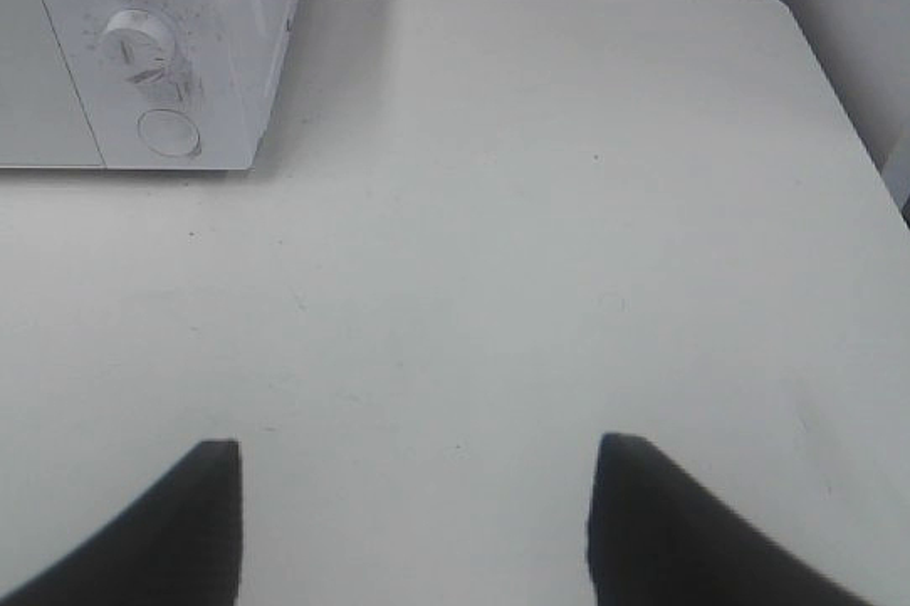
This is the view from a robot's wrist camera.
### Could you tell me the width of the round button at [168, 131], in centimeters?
For the round button at [168, 131], the width is 3.6 centimeters.

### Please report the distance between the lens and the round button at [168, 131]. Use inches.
The camera sees the round button at [168, 131] at a depth of 20.0 inches.

